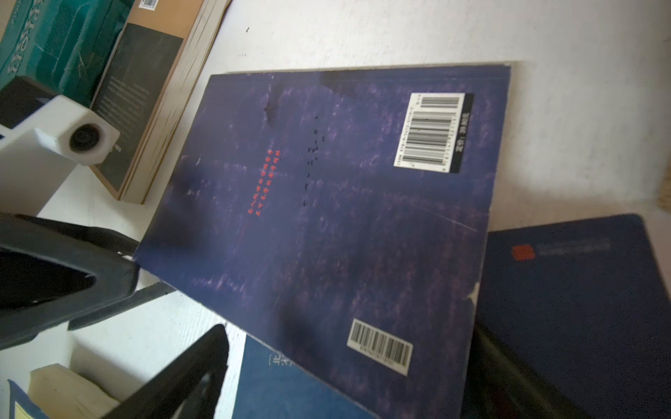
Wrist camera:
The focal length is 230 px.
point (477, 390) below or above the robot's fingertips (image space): below
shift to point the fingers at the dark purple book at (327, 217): left 0.8 centimeters, up 2.9 centimeters
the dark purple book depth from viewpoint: 12.0 centimeters
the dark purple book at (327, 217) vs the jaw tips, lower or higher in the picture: higher
